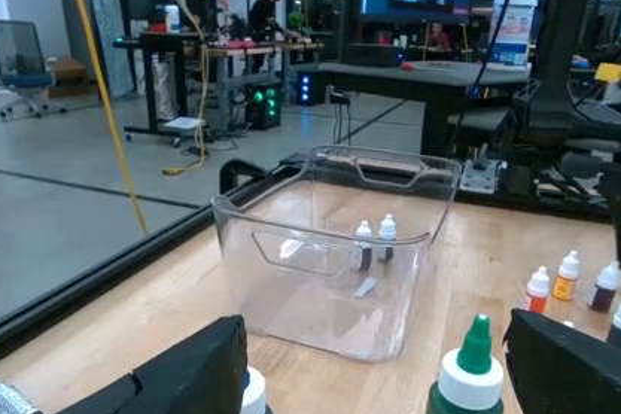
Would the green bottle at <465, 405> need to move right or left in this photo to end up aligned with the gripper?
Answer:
Left.
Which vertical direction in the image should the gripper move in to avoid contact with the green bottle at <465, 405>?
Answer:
Up.
